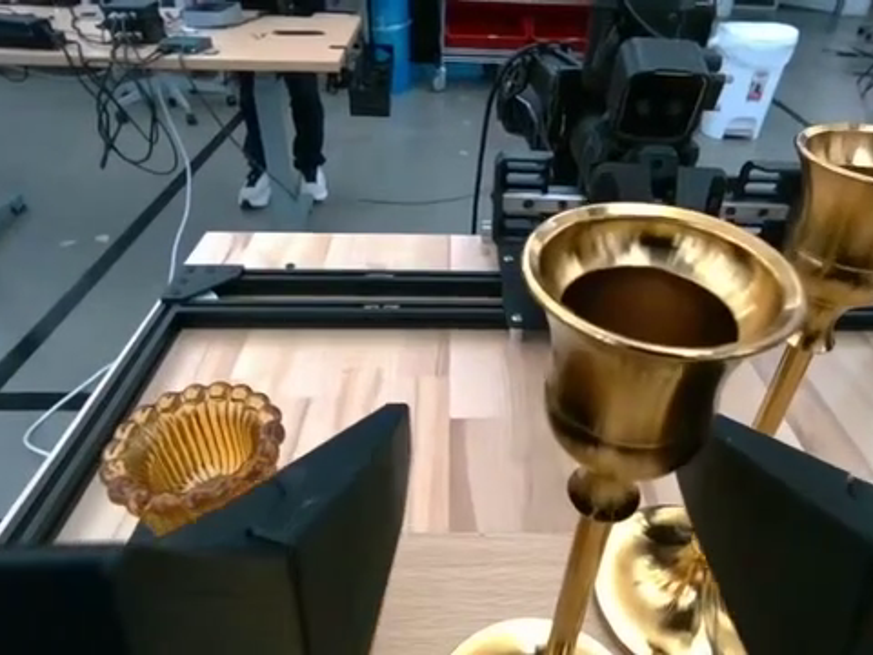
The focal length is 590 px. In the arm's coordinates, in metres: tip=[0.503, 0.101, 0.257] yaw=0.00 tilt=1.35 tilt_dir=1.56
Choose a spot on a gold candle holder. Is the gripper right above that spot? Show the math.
Gold candle holder: pixel (190, 453)
Where the gripper would land: (546, 435)
Gap right in the image ≈ -0.085 m
Gap up in the image ≈ 0.024 m (as if seen from straight overhead; perspective puts the point's pixel below the landing spot)
Image right, in the arm's axes = (cos(yaw), sin(yaw)) = (cos(0.00), sin(0.00)) = (1.000, 0.000)
Image up, in the arm's axes = (-sin(yaw), cos(yaw)) = (0.000, 1.000)
Move = gap right × image right + gap up × image up = -0.085 × (1.000, 0.000) + 0.024 × (0.000, 1.000) = (-0.085, 0.024) m
Target = tip + move = (0.503, 0.101) + (-0.085, 0.024) = (0.418, 0.125) m
Length of the move = √((-0.085)² + 0.024²) = 0.088 m
Lined up (within 0.02 m)? 0.088 ≥ 0.02, so no
